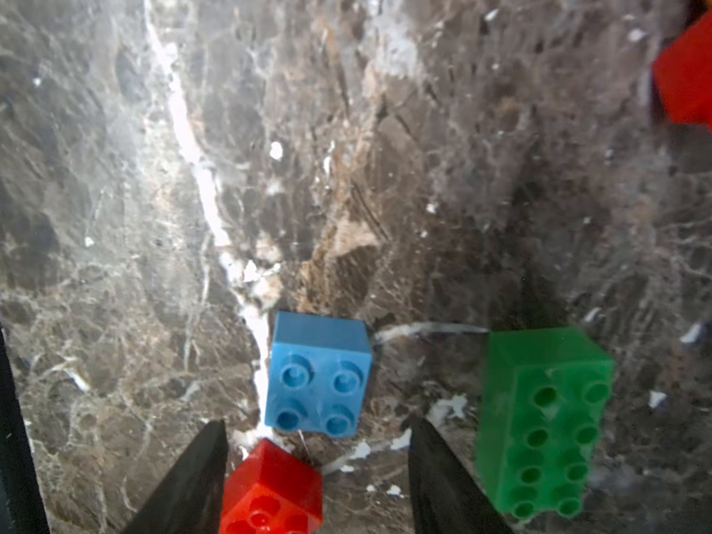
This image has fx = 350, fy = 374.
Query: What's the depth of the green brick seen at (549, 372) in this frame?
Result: 112 mm
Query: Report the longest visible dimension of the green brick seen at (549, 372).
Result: 66 mm
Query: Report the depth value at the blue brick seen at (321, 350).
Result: 111 mm
